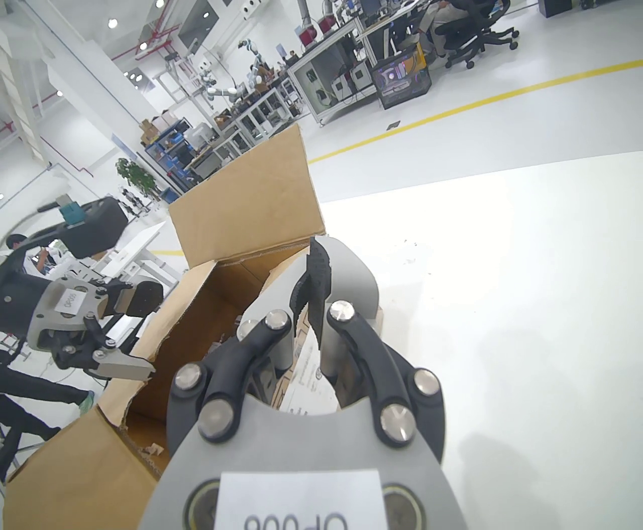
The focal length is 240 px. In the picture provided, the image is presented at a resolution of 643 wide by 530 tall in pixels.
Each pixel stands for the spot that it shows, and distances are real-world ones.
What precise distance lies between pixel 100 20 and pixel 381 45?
18.129 ft

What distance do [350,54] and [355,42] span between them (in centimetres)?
15.0

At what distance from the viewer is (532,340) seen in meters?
0.219

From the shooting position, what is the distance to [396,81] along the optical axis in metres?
2.337

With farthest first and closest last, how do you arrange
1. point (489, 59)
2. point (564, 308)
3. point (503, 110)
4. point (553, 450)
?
point (489, 59) → point (503, 110) → point (564, 308) → point (553, 450)

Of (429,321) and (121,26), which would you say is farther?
(121,26)

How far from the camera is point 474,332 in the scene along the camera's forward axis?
25.5 cm

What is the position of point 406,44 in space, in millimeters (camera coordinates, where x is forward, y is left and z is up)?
(2298, -965, 2185)

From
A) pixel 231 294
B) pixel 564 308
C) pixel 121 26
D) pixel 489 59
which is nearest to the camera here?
pixel 564 308

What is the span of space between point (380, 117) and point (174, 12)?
18.874 ft

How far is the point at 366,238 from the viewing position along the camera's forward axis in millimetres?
461

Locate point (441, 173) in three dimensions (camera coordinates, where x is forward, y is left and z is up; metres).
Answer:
(1.418, -0.782, 0.511)

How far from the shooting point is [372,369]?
6.7cm

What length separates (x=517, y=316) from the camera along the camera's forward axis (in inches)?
9.45

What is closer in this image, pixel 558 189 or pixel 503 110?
pixel 558 189

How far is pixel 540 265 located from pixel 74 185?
24.695 ft

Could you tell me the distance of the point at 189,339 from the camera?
1.258 feet

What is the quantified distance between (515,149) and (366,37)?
7.194 feet

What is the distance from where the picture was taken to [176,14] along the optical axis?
15.698ft

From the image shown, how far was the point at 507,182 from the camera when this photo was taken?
0.354 m

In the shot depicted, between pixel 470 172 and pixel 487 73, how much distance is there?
1398mm

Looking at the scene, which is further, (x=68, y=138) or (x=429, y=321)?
(x=68, y=138)

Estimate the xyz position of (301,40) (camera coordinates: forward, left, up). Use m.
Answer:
(2.983, 0.134, 2.843)
